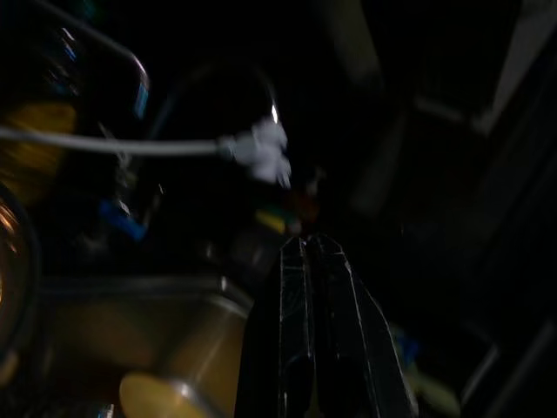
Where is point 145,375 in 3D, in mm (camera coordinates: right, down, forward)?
(-214, 271, 548)

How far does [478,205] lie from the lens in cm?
81.3

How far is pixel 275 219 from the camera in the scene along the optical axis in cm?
77.0

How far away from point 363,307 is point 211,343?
56.7 centimetres

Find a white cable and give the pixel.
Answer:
(131, 144)

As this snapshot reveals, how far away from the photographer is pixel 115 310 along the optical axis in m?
0.452

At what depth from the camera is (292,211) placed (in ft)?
2.829

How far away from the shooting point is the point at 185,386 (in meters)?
0.586

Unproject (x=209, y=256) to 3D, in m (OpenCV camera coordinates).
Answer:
(-0.138, 0.099, 0.674)

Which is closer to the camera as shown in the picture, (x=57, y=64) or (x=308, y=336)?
(x=308, y=336)

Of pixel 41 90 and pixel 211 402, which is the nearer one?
pixel 41 90

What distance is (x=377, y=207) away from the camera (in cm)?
88.1

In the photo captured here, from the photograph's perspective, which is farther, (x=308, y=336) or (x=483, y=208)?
(x=483, y=208)

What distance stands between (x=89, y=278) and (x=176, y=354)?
0.223 metres

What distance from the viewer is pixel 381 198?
0.883 m

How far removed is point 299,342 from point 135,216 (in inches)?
16.36

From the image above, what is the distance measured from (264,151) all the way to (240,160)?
2.6cm

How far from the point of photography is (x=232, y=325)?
0.586 meters
